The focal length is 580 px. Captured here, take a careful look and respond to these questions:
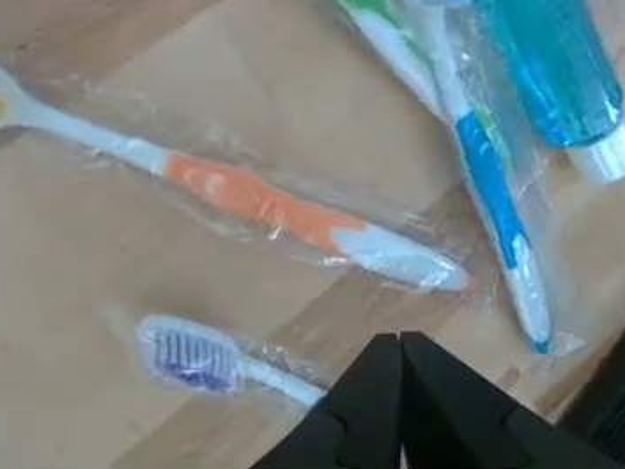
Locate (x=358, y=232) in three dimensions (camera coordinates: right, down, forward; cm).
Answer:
(1.5, 0.0, 17.8)

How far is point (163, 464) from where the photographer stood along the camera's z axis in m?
0.18

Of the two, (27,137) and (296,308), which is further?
(296,308)

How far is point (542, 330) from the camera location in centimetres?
22.5

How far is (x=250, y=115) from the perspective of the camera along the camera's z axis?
157mm

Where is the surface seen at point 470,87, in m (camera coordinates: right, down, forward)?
(0.047, -0.044, 0.170)

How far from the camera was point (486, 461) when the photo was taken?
0.193 ft

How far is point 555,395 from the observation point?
0.833 feet

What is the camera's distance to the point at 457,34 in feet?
0.53

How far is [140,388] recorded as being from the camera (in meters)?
0.17

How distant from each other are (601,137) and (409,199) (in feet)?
0.22

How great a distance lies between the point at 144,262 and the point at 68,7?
64 millimetres

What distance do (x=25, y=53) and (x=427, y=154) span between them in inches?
4.48

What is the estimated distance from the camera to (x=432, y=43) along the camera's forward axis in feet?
0.52

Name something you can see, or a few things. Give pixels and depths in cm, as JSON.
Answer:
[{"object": "orange-handled toothbrush", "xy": [144, 160], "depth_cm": 14.9}, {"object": "teal tube", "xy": [553, 52], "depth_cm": 16.6}, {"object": "purple-bristled toothbrush", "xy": [211, 360], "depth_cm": 16.4}]

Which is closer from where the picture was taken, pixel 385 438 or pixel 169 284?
pixel 385 438

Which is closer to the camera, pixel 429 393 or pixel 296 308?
pixel 429 393

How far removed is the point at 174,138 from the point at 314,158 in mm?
40
